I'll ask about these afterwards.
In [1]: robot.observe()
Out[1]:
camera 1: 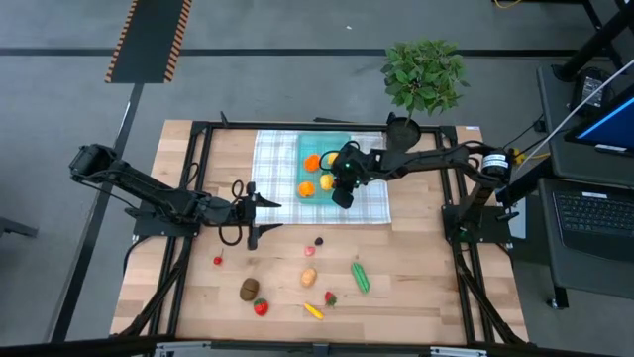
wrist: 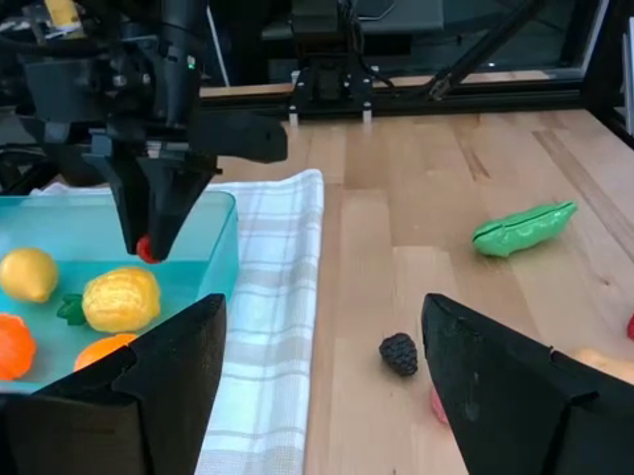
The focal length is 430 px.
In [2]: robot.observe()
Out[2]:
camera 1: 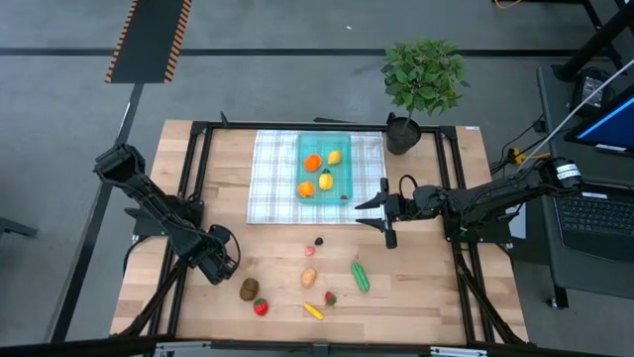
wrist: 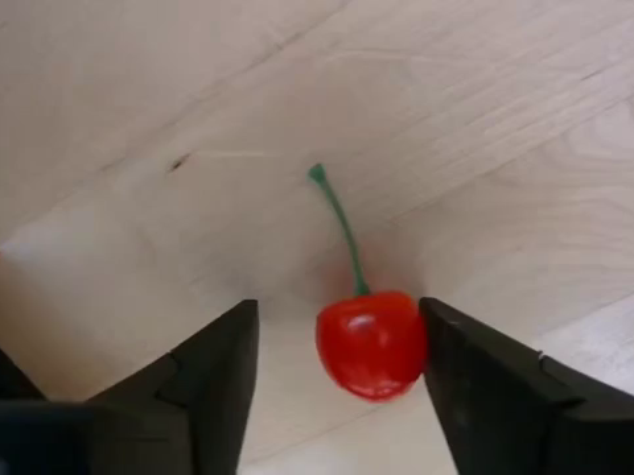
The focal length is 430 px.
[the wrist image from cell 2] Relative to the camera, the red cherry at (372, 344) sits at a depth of 0.096 m.
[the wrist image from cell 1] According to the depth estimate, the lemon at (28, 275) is 0.320 m from the camera.
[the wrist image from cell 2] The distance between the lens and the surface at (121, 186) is 0.100 m.
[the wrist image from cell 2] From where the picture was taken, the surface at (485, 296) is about 0.111 m away.
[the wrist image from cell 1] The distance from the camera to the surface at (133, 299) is 0.288 m.
